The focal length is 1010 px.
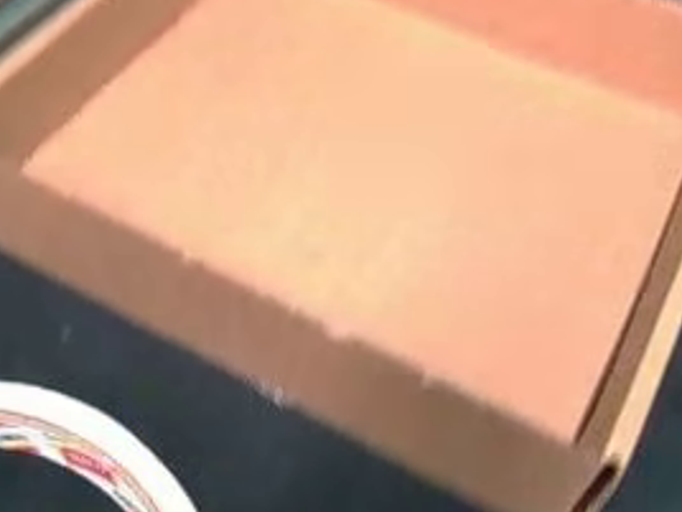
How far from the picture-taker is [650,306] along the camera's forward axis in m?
0.292

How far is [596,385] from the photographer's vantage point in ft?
0.972

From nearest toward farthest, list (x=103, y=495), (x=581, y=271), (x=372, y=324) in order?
1. (x=103, y=495)
2. (x=372, y=324)
3. (x=581, y=271)

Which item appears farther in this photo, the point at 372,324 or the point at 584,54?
the point at 584,54

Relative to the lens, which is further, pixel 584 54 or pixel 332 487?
pixel 584 54

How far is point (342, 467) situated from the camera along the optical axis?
26.3 cm

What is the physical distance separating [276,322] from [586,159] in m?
0.157

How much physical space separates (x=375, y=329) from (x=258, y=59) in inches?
5.08

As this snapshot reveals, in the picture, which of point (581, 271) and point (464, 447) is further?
point (581, 271)

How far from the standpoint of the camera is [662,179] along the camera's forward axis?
1.191ft

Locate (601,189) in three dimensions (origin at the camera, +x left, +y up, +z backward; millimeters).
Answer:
(-85, 22, -355)

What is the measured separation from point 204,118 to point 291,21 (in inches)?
2.73

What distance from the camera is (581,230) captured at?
33.9cm

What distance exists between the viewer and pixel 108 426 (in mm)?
185

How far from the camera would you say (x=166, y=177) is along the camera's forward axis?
325 millimetres

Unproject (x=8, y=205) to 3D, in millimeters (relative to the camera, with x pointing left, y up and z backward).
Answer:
(94, 15, -275)

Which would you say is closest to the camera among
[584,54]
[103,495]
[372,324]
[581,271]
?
[103,495]

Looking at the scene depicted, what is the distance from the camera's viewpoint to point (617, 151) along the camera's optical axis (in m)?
0.370

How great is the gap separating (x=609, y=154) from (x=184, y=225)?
15.4 cm

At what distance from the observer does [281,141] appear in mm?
345

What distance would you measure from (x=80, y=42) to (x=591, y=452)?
0.201 m

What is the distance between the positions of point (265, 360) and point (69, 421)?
3.47 inches

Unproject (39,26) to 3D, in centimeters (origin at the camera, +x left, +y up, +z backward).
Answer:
(9.7, 7.4, -31.4)
